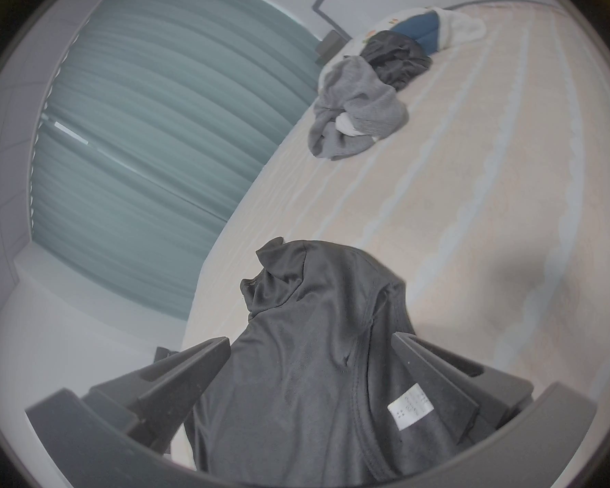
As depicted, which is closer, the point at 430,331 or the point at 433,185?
the point at 430,331

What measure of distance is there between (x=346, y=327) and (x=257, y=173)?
145.8 centimetres

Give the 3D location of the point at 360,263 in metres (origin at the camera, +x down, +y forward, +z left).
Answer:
(0.018, 0.167, -0.054)

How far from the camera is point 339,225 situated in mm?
222

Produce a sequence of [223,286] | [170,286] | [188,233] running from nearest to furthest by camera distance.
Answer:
[223,286] → [188,233] → [170,286]

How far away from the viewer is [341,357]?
13.1cm

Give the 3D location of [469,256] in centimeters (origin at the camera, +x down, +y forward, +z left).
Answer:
(0.8, 9.6, -11.5)

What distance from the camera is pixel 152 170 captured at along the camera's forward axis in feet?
3.60

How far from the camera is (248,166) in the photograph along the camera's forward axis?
1.33 metres

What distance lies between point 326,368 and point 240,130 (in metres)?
1.51

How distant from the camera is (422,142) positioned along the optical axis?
0.17 metres

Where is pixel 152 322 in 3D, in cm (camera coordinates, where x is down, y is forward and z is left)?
(96.6, 166.7, 191.3)

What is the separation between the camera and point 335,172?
29.4cm

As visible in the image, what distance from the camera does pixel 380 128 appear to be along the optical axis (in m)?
0.22

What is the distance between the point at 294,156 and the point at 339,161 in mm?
309

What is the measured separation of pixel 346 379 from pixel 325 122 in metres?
0.41

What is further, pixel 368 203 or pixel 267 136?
pixel 267 136

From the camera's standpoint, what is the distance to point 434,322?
9.7cm

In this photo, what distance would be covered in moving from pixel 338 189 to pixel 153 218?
1.76 m

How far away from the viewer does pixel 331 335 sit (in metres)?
0.15

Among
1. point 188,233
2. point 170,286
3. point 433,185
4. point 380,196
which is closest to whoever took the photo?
point 433,185

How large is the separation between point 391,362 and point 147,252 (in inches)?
83.18

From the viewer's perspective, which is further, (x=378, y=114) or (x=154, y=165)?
(x=154, y=165)
